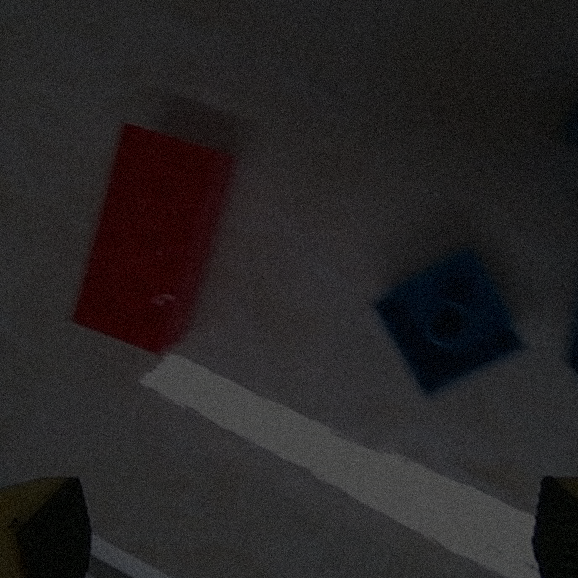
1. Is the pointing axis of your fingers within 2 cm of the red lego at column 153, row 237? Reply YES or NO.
NO
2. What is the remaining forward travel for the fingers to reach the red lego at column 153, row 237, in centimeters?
11.4 cm
